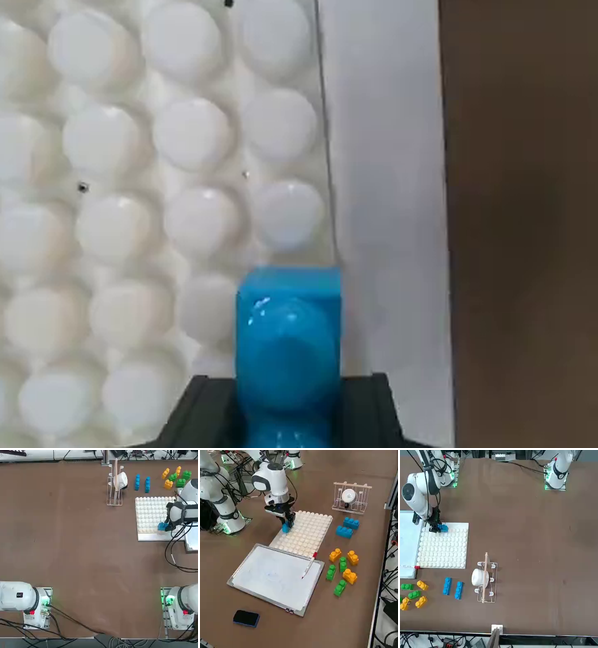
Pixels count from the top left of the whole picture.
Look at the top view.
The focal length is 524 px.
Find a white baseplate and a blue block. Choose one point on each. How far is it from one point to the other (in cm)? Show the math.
White baseplate: pixel (63, 163), depth: about 19.0 cm
Blue block: pixel (287, 358), depth: about 12.6 cm
Gap across the image: about 10.3 cm
Depth gap = 19.0 - 12.6 = 6.4 cm
Straight-line distance = sqrt(gap across the image^2 + depth gap^2) = sqrt(10.3^2 + 6.4^2) = 12.1 cm
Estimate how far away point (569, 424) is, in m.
0.234
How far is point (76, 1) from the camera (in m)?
0.183
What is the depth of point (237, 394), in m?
0.133
